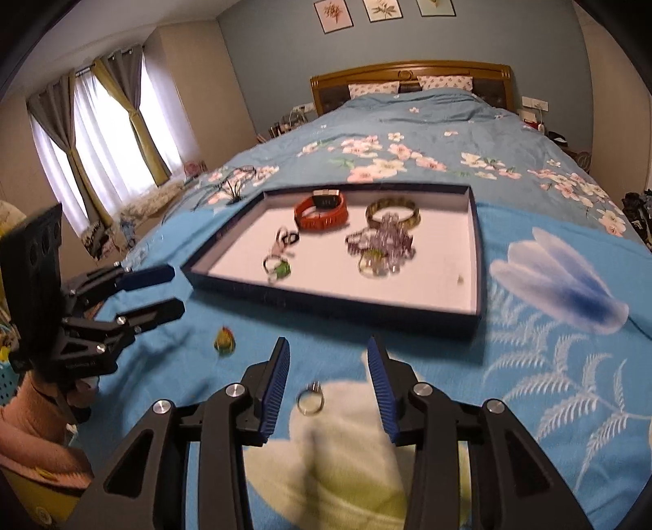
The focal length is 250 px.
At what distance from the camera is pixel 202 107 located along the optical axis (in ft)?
6.11

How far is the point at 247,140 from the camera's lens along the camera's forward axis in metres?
2.51

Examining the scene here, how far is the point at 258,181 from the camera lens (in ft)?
2.88

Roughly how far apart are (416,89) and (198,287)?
6.956 feet

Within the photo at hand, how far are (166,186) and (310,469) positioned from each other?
2.57 metres

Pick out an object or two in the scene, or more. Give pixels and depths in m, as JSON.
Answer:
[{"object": "bed", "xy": [530, 367], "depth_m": 0.118}]

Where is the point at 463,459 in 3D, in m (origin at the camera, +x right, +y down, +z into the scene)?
(0.073, 0.095, 0.094)

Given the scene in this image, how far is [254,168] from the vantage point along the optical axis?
1.01m

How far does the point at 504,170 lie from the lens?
52.7 centimetres

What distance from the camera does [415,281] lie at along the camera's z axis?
200mm

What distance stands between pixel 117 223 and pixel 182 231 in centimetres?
194.3

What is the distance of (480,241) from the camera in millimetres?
175

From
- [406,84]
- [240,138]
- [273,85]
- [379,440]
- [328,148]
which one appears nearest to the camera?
[379,440]

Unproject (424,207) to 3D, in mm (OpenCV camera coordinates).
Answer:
(116, -89, 274)

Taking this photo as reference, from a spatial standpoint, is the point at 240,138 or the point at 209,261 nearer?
the point at 209,261

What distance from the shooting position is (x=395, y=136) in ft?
2.54

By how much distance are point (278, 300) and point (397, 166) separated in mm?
491

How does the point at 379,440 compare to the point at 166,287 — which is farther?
the point at 166,287
